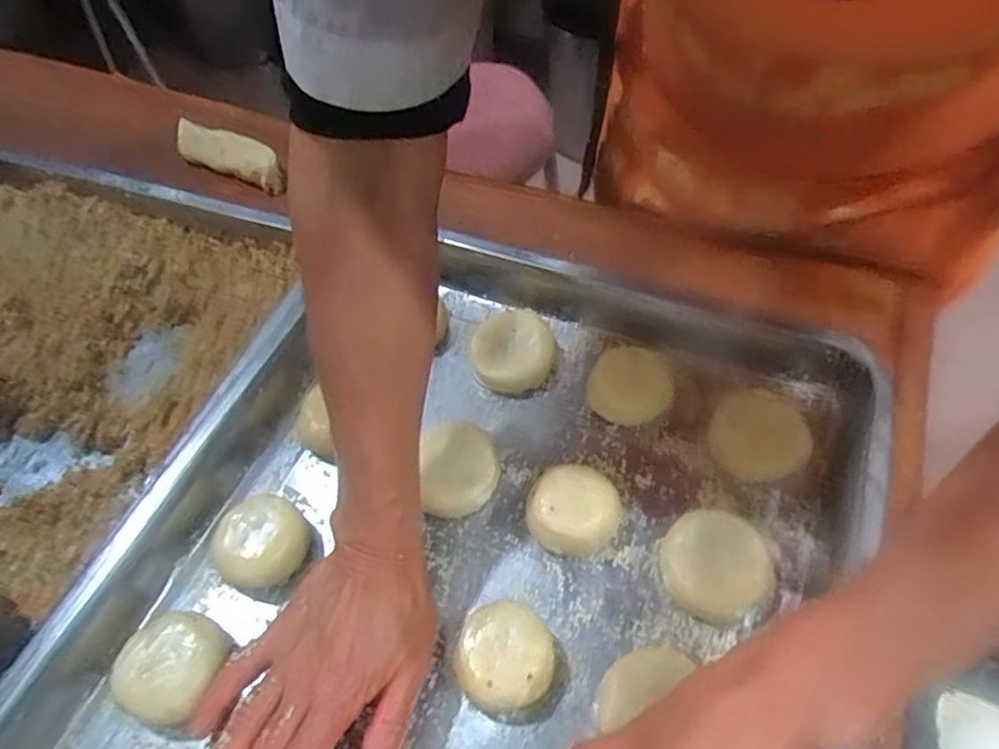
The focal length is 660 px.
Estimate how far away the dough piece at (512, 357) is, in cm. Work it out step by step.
Opposite edges: (512, 308), (513, 396)
True span ≈ 6.2 cm
Apparent span = √((513 - 512)² + (396 - 308)²) = 88 px
Depth = focal length × true span / apparent span = 660 × 6.2 / 88 = 46.5 cm
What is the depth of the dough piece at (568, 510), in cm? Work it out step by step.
Opposite edges: (524, 512), (623, 511)
True span ≈ 6.1 cm
Apparent span = √((623 - 524)² + (512 - 511)²) = 99 px
Depth = focal length × true span / apparent span = 660 × 6.1 / 99 = 40.7 cm
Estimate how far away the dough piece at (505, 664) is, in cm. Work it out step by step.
Opposite edges: (505, 600), (505, 714)
True span ≈ 6.2 cm
Apparent span = 714 - 600 = 114 px
Depth = focal length × true span / apparent span = 660 × 6.2 / 114 = 35.9 cm
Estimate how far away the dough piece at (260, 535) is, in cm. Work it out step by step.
Opposite edges: (211, 542), (311, 542)
True span ≈ 6.1 cm
Apparent span = 311 - 211 = 100 px
Depth = focal length × true span / apparent span = 660 × 6.1 / 100 = 40.3 cm
